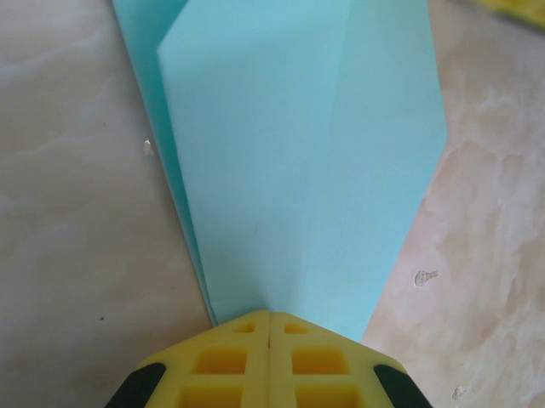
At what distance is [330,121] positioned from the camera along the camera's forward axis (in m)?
0.100

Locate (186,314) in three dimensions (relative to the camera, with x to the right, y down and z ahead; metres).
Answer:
(-0.020, 0.026, 0.082)

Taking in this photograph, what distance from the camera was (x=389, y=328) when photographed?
12.2 centimetres

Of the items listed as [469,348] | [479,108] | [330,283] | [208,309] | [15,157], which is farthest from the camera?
[469,348]

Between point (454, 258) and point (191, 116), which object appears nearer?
point (191, 116)

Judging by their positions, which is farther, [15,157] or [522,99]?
[522,99]

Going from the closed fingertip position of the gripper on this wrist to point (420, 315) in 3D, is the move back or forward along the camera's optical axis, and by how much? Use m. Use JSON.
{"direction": "forward", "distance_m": 0.037}

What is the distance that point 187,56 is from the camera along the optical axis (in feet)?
0.242

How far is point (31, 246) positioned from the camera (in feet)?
0.211

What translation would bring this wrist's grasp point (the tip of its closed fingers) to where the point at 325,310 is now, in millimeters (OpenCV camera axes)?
(18, -1, 13)

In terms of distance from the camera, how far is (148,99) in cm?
7.0

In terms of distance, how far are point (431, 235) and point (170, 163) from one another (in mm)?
100

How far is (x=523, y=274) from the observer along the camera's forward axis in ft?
0.554

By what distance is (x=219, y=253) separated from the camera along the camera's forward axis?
0.276 feet

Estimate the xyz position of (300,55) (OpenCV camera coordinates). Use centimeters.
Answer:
(0.9, -4.2, 9.2)

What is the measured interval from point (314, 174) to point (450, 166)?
0.061m

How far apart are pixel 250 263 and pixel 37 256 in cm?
4.8

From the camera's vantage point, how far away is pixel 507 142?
0.466ft

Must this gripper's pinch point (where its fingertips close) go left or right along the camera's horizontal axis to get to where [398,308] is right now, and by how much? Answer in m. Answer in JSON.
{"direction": "right", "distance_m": 0.048}

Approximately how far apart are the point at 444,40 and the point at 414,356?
0.118m

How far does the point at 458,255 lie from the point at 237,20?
0.122 metres

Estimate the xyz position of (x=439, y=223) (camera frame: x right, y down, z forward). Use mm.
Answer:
(66, 7, 127)

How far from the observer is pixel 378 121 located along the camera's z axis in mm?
110

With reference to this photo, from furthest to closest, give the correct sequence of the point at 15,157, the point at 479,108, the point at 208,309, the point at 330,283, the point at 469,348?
1. the point at 469,348
2. the point at 479,108
3. the point at 330,283
4. the point at 208,309
5. the point at 15,157

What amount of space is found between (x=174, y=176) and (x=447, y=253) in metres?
0.112

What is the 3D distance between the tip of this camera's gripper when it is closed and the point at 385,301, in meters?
0.048

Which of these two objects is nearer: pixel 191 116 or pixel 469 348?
pixel 191 116
